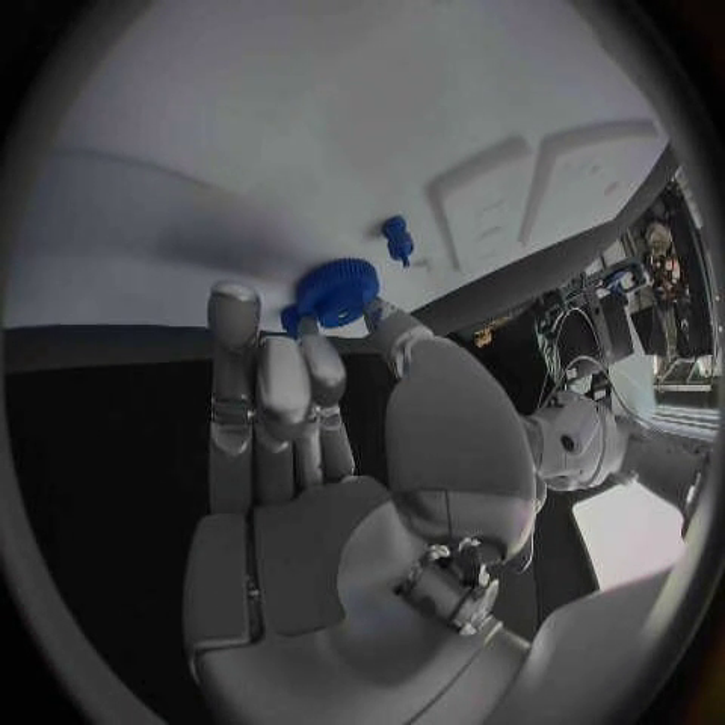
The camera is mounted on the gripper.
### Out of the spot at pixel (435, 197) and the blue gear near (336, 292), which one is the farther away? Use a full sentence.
Of the two, the spot at pixel (435, 197) and the blue gear near (336, 292), the farther is the blue gear near (336, 292).

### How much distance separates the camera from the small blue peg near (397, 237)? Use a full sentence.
The distance from the camera to the small blue peg near (397, 237) is 0.095m.

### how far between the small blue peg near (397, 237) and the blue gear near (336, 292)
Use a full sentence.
The small blue peg near (397, 237) and the blue gear near (336, 292) are 0.050m apart.

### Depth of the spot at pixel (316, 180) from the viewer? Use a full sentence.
The distance from the camera to the spot at pixel (316, 180) is 0.065m.

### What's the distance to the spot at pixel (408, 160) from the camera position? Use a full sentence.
Seen from the camera, the spot at pixel (408, 160) lies at a depth of 0.065m.

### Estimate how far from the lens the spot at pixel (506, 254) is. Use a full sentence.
The spot at pixel (506, 254) sits 0.157m from the camera.

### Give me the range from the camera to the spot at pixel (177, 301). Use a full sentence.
The distance from the camera to the spot at pixel (177, 301) is 0.090m.

